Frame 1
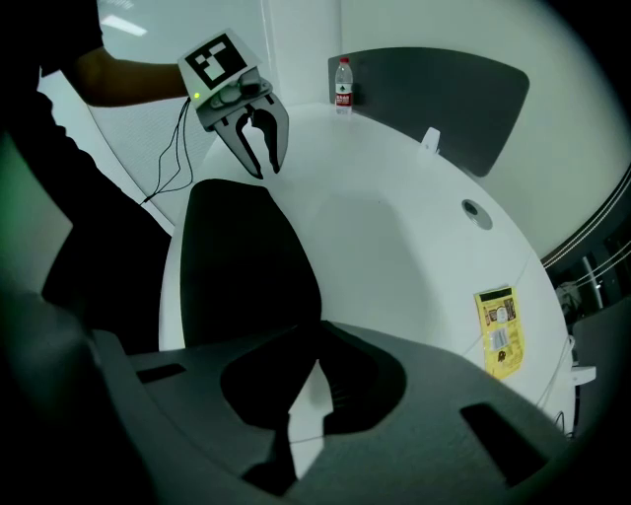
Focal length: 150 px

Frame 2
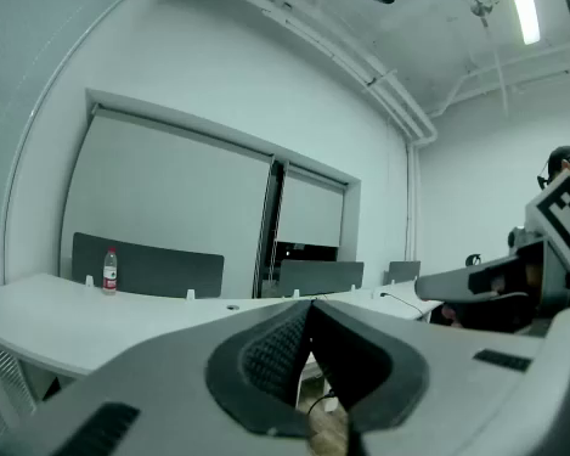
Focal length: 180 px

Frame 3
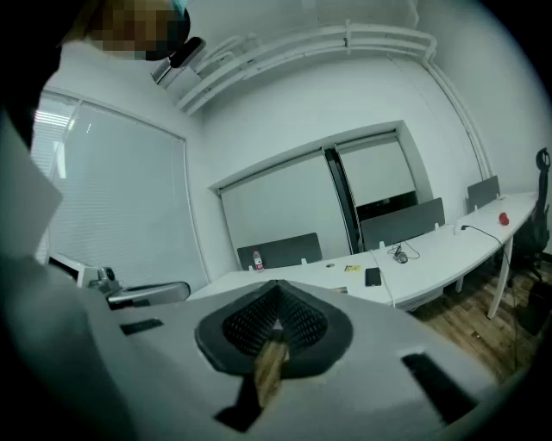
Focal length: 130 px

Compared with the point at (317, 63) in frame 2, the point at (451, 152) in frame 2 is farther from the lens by 44.2 cm.
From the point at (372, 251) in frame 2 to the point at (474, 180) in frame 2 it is 181.1 cm.
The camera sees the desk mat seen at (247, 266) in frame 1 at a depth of 14.1 cm.
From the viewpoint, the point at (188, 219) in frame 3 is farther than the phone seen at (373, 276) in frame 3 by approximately 63.5 cm.
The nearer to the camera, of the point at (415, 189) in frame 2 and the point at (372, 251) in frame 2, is the point at (372, 251) in frame 2.
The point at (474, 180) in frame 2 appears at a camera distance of 163.1 cm.
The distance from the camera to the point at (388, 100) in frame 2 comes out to 162.8 cm.
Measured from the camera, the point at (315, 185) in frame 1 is 21.5 cm away.
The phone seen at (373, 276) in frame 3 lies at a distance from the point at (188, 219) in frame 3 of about 157.3 cm.
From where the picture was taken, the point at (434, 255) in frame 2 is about 207.1 cm away.
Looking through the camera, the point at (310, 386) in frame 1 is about 9.2 cm away.
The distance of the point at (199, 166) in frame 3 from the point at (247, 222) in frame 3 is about 93.5 cm.
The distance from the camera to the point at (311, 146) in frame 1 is 30.2 cm.
